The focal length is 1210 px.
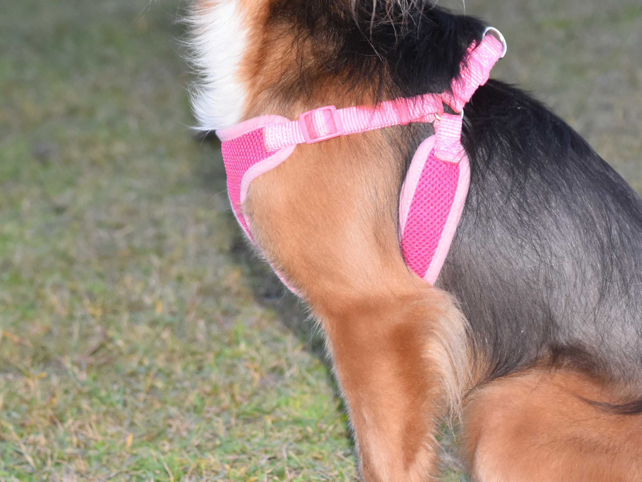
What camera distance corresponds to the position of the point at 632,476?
2.33 meters

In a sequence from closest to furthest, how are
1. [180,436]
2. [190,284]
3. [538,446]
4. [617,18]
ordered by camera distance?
[538,446] → [180,436] → [190,284] → [617,18]

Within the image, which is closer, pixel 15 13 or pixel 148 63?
pixel 148 63

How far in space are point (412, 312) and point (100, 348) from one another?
5.07 feet

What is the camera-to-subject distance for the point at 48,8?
343 inches

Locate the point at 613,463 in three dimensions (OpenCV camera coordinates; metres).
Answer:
(0.55, 0.42, 2.32)

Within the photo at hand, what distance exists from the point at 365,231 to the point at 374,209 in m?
0.05

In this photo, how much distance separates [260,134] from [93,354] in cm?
141

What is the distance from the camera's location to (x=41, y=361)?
366 centimetres

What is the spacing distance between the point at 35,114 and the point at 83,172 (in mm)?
999

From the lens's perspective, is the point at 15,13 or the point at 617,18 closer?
the point at 617,18

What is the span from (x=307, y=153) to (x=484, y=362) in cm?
56

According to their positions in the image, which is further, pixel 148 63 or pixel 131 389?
pixel 148 63

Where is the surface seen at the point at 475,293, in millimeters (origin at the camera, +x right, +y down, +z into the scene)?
(316, 105, 2481)

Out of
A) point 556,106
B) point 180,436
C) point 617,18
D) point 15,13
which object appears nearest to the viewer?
point 180,436

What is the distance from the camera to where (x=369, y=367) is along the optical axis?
242 cm

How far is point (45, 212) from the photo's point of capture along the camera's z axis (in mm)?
4857

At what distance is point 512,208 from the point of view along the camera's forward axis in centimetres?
248

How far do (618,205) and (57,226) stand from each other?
2772 mm

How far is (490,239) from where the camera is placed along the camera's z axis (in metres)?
2.47

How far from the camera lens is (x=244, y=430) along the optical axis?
10.7ft

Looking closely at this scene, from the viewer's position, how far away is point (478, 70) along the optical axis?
100 inches

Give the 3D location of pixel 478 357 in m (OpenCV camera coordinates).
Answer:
(0.32, 0.24, 2.50)
